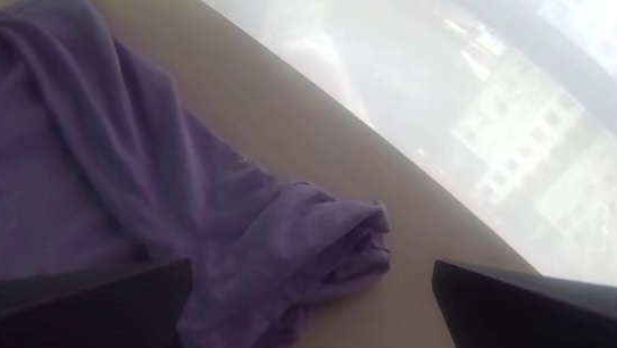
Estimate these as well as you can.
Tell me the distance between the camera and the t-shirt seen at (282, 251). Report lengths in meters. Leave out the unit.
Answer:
0.236
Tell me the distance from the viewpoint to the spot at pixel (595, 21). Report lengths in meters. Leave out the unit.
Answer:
0.414
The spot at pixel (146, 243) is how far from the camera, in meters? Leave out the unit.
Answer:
0.246
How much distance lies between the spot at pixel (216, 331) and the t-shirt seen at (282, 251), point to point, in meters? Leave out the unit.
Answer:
0.063
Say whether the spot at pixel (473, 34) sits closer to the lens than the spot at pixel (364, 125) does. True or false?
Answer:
false
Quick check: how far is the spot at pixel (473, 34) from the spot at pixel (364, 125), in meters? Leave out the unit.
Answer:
0.274
